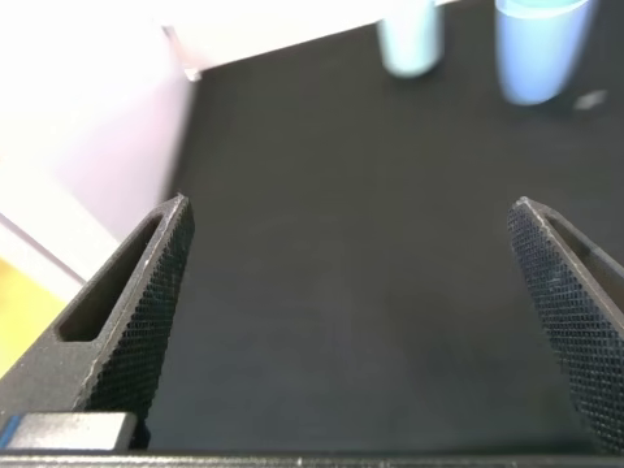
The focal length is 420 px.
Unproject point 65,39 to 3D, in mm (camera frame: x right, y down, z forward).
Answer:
(-253, -200, 426)

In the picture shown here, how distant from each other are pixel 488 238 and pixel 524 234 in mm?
257

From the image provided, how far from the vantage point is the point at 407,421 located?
286 millimetres

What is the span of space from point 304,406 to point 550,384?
0.169 meters

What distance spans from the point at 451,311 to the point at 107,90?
0.441 metres

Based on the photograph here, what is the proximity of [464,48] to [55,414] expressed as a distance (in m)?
0.598

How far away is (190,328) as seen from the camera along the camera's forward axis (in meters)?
0.369

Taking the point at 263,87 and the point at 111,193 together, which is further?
the point at 263,87

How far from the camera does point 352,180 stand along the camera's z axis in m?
0.441

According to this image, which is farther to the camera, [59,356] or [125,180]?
[125,180]

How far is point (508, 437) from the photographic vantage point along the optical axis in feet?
0.876

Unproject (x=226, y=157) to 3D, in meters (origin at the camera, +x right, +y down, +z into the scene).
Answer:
(-0.107, -0.096, 0.528)

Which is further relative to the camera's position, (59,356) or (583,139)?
(583,139)

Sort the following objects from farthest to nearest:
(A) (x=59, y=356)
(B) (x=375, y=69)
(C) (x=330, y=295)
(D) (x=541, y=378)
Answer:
(B) (x=375, y=69) > (C) (x=330, y=295) > (D) (x=541, y=378) > (A) (x=59, y=356)

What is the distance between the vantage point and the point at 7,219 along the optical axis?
1.196 ft

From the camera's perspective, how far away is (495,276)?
0.331m

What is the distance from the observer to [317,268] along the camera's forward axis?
38.0 centimetres

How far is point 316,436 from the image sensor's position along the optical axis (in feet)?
0.971

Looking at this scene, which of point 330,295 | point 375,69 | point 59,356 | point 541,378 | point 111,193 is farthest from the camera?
point 375,69

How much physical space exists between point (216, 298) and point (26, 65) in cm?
26.8

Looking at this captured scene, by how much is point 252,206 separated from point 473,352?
26.4 centimetres

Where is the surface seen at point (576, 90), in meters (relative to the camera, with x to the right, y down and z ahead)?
(0.277, -0.150, 0.435)

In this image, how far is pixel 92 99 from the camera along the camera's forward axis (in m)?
0.454
